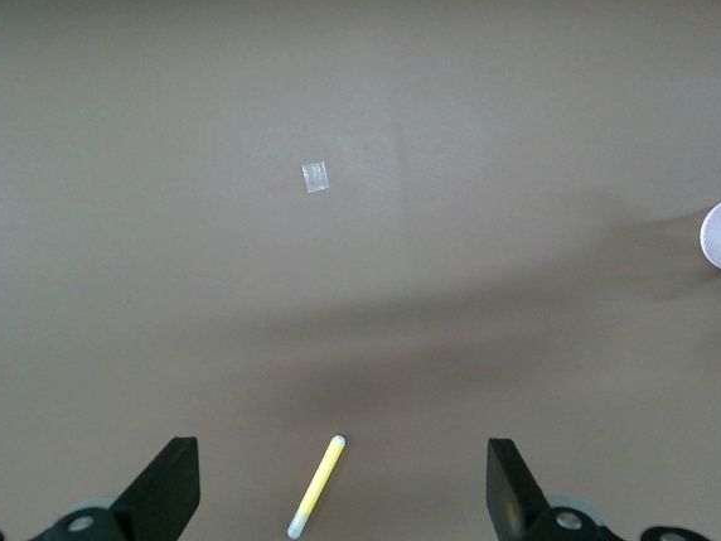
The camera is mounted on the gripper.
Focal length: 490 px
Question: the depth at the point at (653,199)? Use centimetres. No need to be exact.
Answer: About 53 centimetres.

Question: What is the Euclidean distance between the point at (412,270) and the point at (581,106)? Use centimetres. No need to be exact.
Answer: About 26 centimetres.

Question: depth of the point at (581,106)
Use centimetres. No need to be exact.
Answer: About 52 centimetres.

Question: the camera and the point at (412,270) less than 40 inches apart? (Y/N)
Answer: Y.

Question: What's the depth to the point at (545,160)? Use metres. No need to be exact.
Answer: About 0.53 metres.

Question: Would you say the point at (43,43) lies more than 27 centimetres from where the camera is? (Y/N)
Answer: Y.

